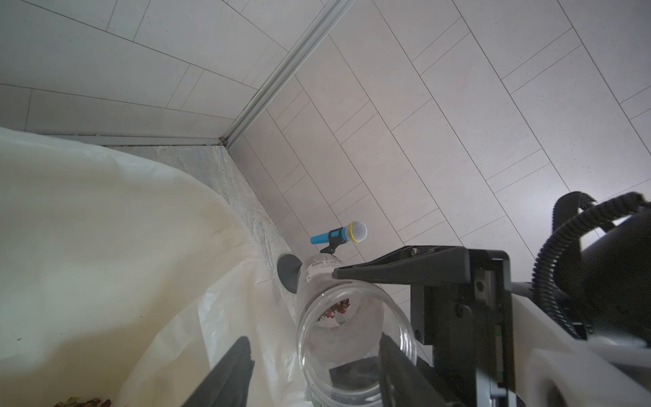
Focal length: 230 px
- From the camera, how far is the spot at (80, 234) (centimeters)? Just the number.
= 16.6
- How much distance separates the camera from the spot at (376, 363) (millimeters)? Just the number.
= 149
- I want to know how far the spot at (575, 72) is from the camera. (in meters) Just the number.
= 0.449
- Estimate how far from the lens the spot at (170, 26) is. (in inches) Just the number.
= 15.0
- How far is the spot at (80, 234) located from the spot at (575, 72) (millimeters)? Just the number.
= 789
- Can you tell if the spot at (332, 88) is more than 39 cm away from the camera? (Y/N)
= Y
